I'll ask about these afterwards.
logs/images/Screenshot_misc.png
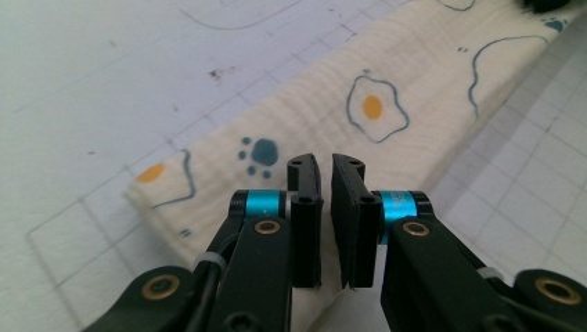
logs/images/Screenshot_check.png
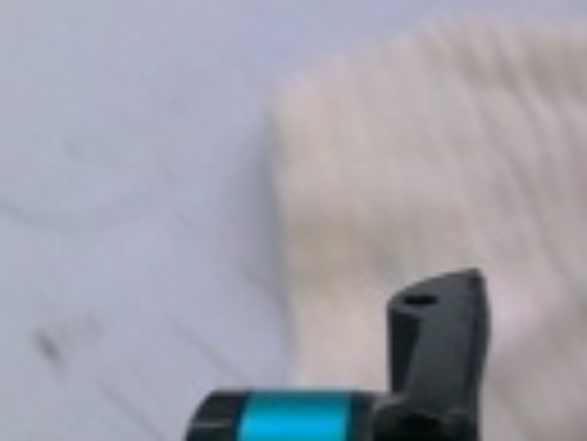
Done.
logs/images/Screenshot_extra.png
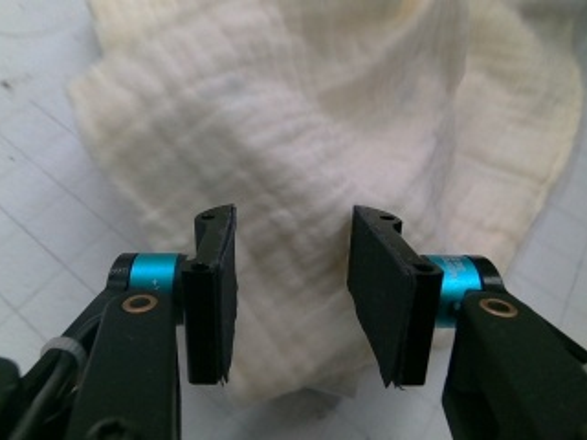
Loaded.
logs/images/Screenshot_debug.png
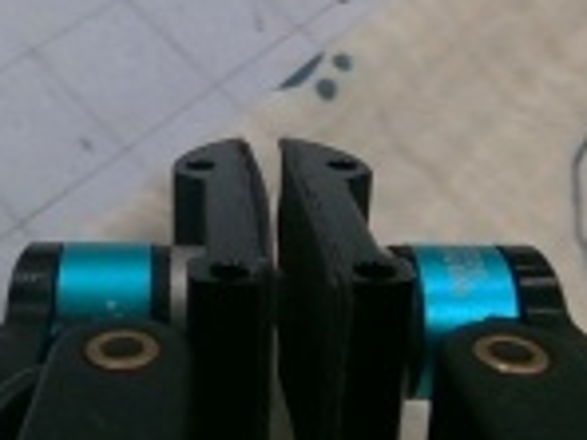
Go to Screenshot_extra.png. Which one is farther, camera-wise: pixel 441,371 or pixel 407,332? pixel 441,371
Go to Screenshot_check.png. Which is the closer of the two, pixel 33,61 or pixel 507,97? pixel 507,97
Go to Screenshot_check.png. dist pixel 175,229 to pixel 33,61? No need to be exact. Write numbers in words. three inches
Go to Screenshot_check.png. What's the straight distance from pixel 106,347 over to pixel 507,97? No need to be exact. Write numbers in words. four inches
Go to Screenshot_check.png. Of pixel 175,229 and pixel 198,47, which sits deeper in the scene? pixel 198,47
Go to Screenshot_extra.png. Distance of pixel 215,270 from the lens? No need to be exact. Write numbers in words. three inches
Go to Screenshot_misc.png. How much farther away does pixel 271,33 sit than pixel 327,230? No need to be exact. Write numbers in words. three inches
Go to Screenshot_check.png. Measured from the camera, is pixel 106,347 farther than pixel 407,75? no
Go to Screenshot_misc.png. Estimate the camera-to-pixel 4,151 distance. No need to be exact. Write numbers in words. five inches
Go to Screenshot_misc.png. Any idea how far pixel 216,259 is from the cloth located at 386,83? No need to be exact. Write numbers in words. four inches
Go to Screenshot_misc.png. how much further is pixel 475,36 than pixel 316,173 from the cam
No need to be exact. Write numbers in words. three inches
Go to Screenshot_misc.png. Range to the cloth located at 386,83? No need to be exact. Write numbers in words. five inches
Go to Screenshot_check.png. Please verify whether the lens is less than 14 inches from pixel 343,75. yes
